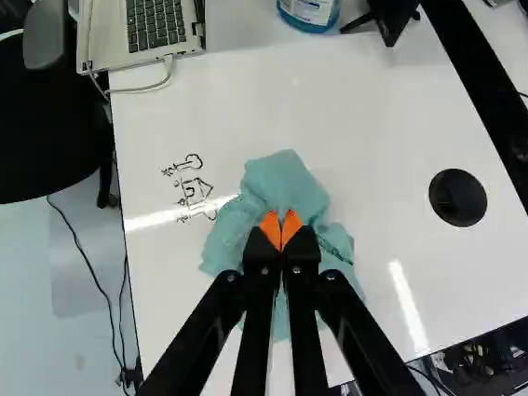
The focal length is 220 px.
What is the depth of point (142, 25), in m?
0.394
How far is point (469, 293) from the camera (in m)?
0.311
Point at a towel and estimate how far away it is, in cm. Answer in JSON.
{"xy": [277, 184], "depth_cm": 20.3}
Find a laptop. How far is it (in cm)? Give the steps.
Pixel: (146, 11)
Edge pixels: (80, 11), (203, 11)
Size in the image = 203 − 80 = 123 px
Physical size ≈ 22.5 cm
Depth = focal length × physical size / size in the image = 220 × 22.5 / 123 = 40.2 cm
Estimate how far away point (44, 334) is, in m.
0.977
